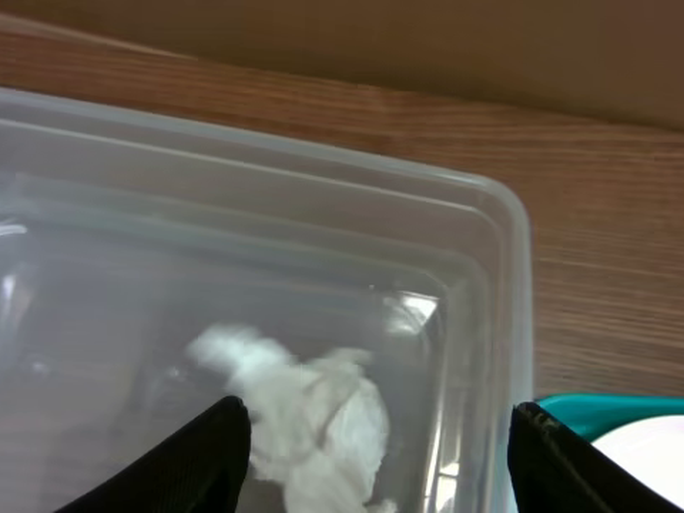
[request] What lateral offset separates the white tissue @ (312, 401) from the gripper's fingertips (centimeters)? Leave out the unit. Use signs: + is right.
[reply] -3
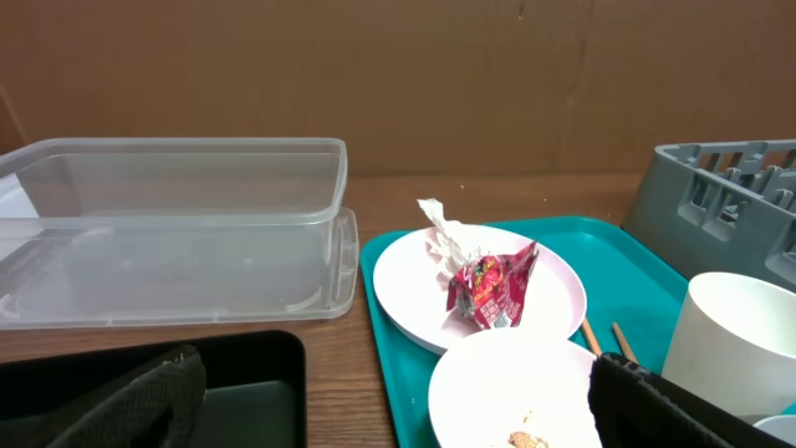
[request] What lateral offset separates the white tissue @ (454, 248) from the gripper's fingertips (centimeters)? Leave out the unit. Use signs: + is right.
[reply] 5
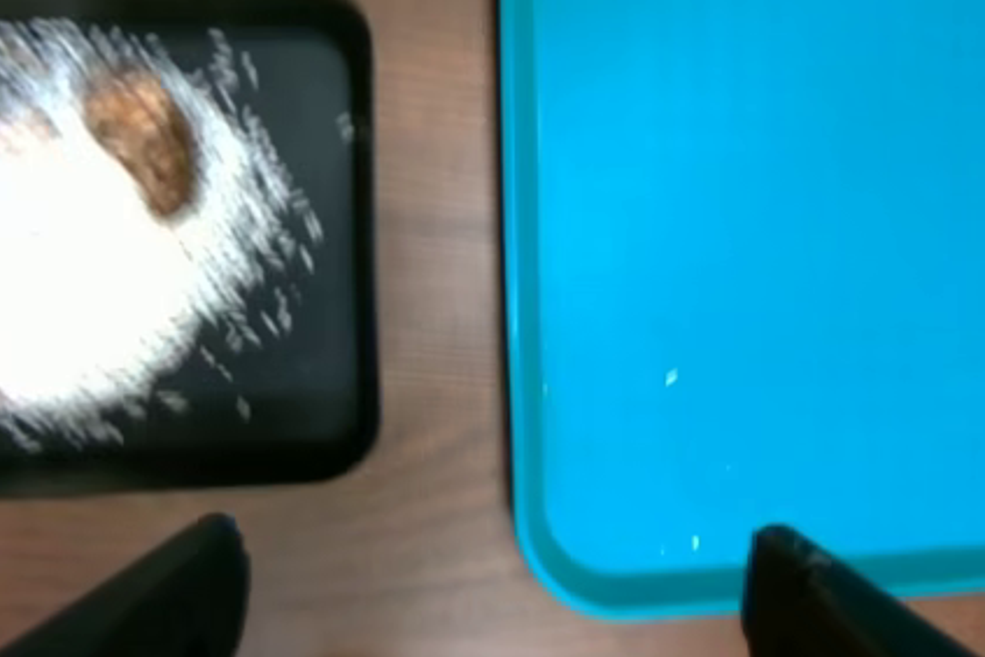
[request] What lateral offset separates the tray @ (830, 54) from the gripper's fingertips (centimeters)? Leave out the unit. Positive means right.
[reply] 15
